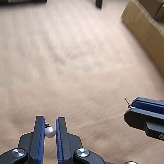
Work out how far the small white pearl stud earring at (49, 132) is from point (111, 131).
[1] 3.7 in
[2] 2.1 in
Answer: 1
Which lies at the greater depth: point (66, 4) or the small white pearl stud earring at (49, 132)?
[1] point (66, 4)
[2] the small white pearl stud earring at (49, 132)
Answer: 1
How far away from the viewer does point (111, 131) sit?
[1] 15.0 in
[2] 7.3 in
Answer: 2
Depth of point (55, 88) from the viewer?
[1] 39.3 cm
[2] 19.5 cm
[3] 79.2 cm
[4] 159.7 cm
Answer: 2
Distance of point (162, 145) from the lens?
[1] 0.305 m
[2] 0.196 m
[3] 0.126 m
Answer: 2
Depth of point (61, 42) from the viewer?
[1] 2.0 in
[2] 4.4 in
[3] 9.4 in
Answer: 3
